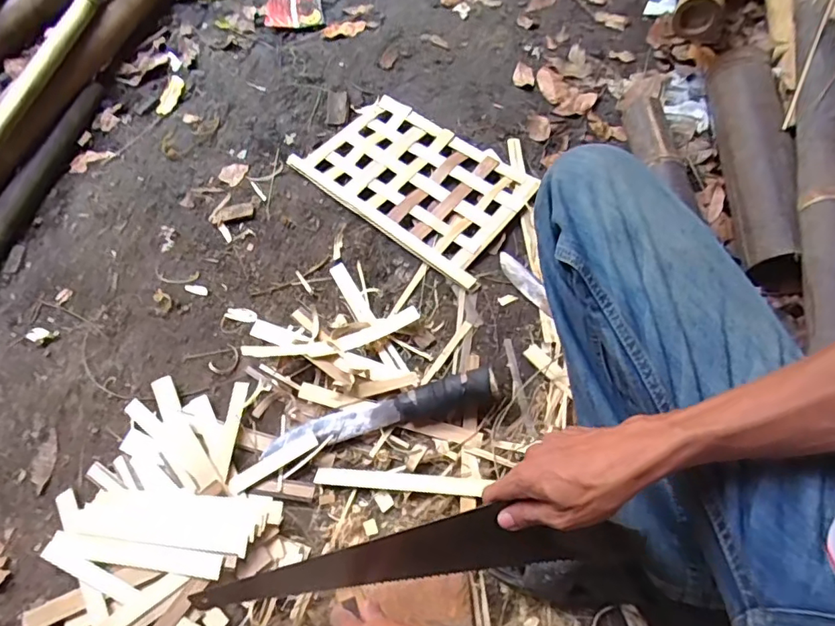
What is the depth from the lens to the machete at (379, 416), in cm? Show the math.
Edge pixels: (262, 455), (496, 382)
Real span across the line of sight: about 31.6 cm
Span in the image = sqrt((496 - 262)^2 + (455 - 382)^2) = 245 px
Focal length: about 530 px
Distance from the camera = focal length * real span / span in the image = 530 * 31.6 / 245 = 68.4 cm
